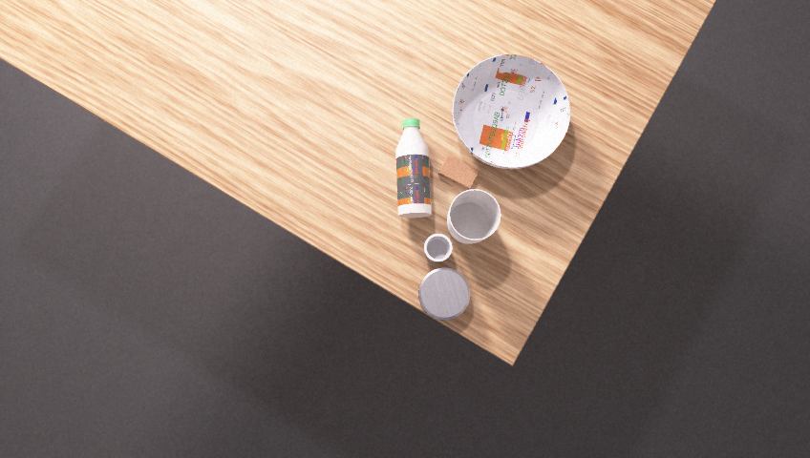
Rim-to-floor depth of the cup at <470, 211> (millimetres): 88
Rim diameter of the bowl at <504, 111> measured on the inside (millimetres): 194
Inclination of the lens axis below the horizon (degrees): 82
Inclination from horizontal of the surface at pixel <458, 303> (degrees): 1
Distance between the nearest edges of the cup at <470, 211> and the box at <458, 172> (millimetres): 19
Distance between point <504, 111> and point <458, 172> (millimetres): 142
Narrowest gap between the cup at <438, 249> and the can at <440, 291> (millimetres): 11
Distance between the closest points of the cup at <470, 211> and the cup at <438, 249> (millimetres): 10
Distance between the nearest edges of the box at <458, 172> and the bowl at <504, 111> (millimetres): 19
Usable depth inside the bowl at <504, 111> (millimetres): 54
